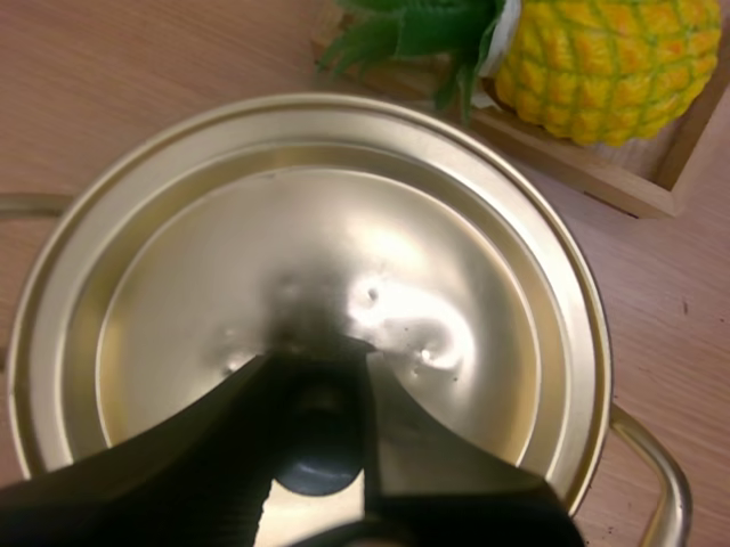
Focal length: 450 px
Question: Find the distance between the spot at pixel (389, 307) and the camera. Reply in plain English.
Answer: It's roughly 0.135 metres from the lens.

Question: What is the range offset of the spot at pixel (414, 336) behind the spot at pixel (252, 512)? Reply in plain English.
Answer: The spot at pixel (414, 336) sits 0.034 metres further back.

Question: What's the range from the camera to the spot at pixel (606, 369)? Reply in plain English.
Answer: 0.131 metres or so.

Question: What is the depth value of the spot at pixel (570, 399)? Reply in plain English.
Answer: 0.133 metres from the camera.

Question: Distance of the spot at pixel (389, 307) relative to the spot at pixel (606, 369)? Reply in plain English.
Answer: Around 0.067 metres.

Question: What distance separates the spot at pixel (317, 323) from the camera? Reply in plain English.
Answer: It's roughly 0.135 metres from the lens.

